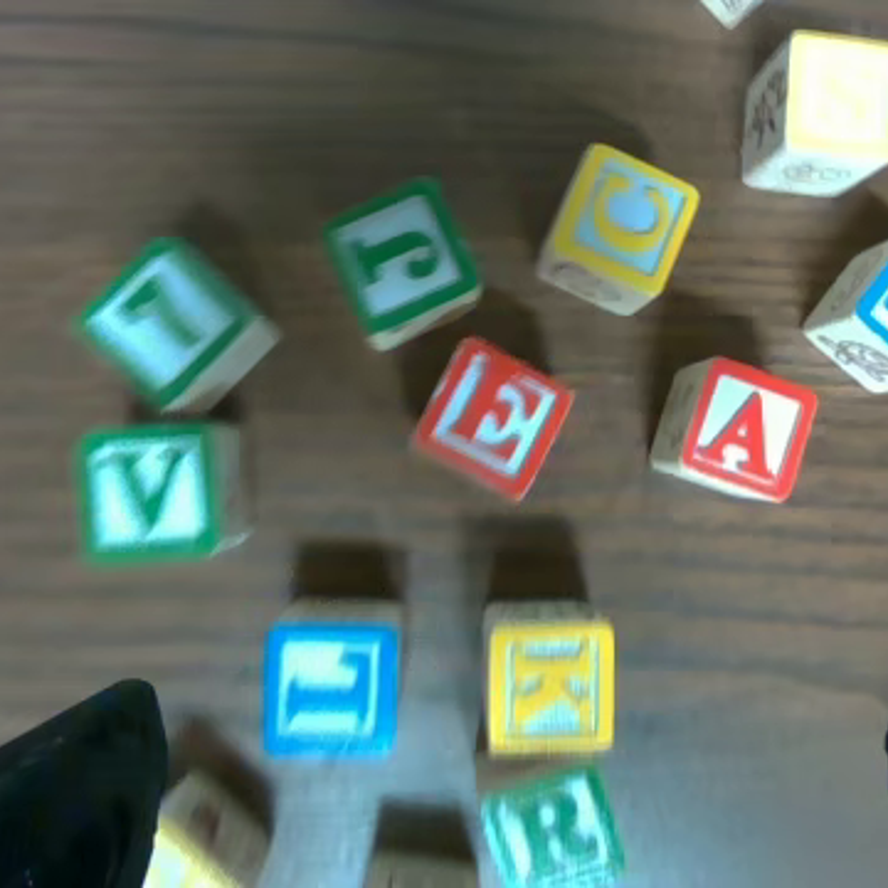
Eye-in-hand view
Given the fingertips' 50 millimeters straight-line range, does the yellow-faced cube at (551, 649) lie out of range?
Yes
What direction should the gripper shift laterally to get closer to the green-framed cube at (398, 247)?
Left
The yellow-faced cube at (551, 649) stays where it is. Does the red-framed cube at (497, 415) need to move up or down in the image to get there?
Down
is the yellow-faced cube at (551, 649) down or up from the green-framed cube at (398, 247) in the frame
Down
